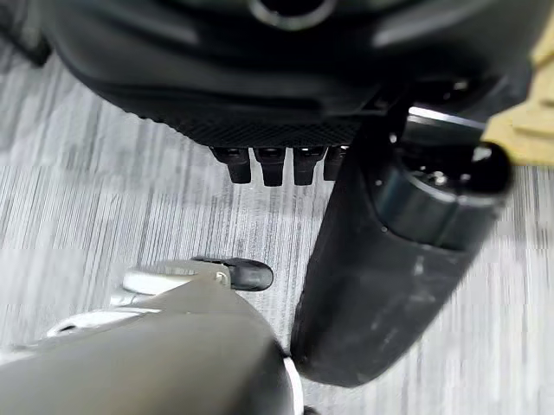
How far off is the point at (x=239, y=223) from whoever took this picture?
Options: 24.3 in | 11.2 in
24.3 in

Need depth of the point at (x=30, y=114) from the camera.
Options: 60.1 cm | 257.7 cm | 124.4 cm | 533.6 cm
60.1 cm

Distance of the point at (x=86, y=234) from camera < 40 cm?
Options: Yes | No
No

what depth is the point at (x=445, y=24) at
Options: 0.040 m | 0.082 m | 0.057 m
0.040 m

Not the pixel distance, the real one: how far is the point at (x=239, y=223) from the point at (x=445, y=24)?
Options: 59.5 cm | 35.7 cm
59.5 cm

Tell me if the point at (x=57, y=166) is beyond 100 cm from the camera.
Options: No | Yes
No

